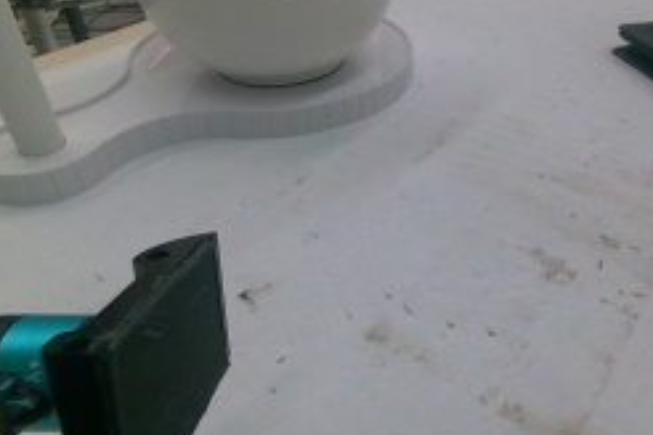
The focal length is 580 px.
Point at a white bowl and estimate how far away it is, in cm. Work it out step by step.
Pixel: (266, 9)
Endpoints: (147, 13), (383, 13)
Span in pixels = 383 − 147 = 236 px
Real span ≈ 11.6 cm
Distance = focal length × real span ÷ span in pixels = 580 × 11.6 ÷ 236 = 28.5 cm
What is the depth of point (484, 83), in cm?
35.2
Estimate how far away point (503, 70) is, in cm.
36.8
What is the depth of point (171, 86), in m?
0.311
